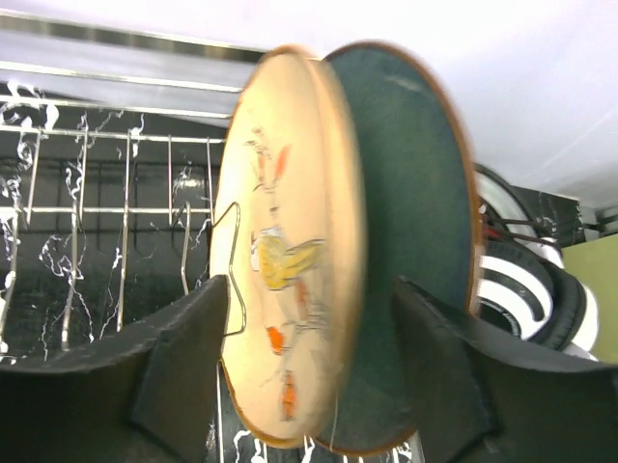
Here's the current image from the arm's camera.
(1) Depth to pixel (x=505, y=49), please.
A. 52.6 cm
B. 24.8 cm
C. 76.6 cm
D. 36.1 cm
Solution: B
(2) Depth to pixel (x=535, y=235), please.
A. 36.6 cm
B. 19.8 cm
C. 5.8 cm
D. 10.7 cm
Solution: A
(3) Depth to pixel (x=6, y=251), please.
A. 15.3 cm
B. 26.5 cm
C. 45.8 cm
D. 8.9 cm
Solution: B
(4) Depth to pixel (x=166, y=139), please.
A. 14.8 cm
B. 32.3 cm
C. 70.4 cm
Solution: B
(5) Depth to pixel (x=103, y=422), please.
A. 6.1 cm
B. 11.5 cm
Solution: A
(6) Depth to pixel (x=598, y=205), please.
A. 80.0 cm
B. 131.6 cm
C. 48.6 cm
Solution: C
